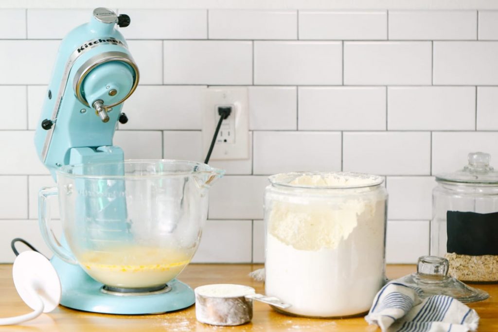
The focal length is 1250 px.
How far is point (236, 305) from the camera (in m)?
1.839
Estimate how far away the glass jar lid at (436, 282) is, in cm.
194.6
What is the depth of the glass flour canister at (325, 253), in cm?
185.4
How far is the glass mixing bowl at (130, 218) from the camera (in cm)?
188.2
